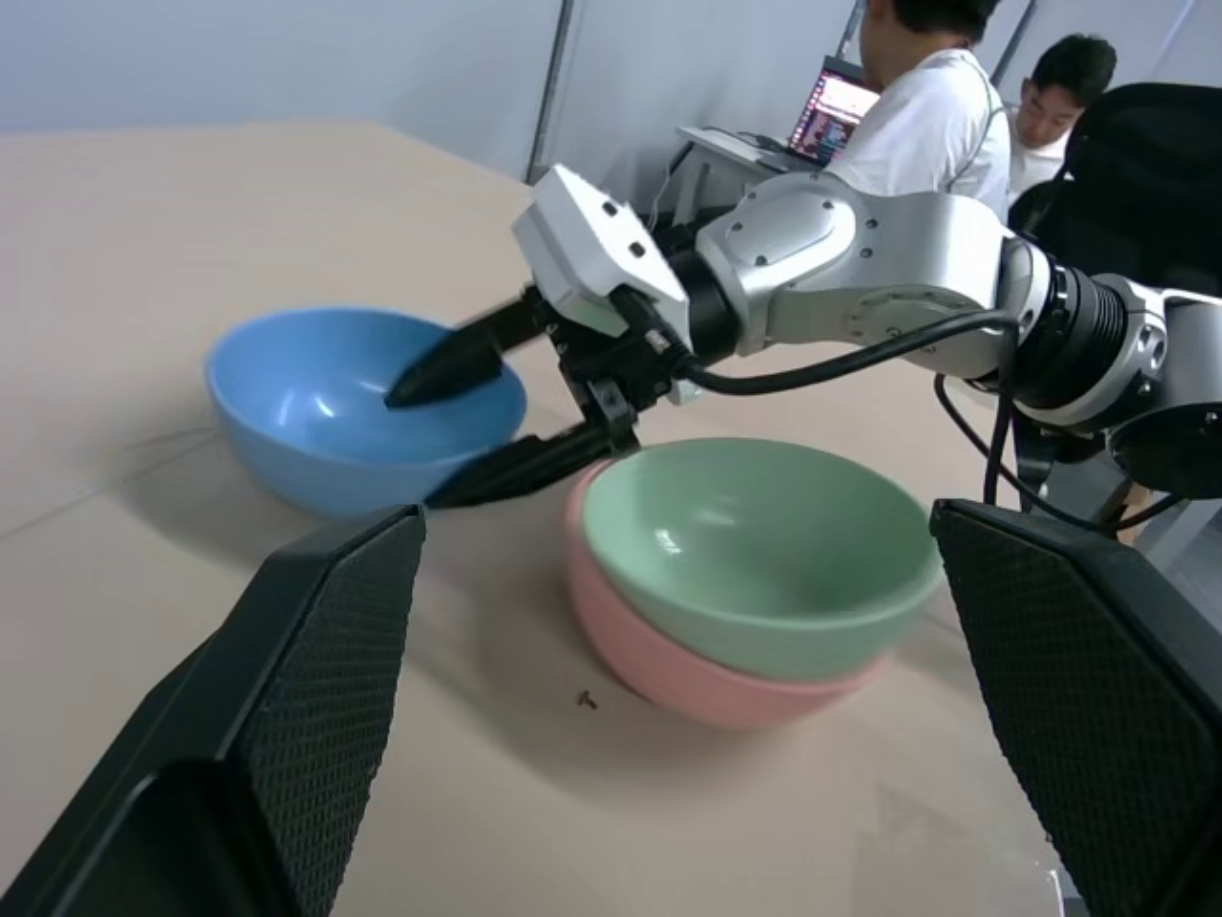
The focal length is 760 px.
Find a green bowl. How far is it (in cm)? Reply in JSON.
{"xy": [778, 558], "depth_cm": 33.1}
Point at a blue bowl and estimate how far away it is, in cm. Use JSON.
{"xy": [298, 381], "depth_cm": 35.7}
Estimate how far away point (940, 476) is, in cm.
50.3
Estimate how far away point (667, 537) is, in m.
0.332
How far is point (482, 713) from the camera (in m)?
0.262
